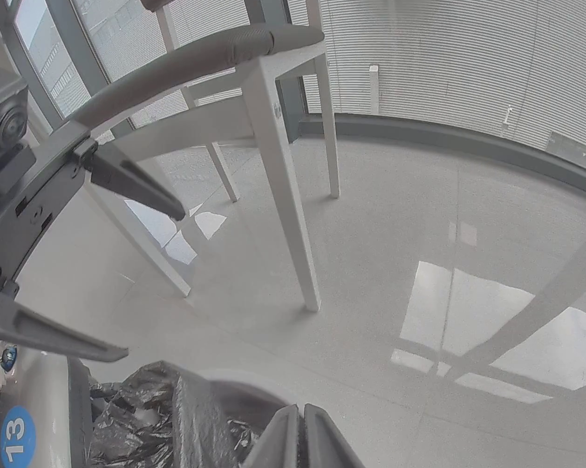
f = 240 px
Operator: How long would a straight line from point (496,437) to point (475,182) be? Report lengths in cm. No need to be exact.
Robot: 71 centimeters
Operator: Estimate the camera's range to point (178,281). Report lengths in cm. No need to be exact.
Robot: 53 centimeters
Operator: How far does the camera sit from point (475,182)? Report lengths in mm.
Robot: 669 millimeters
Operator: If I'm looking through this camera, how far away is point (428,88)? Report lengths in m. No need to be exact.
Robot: 0.79 meters
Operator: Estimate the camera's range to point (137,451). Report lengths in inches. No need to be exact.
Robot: 5 inches
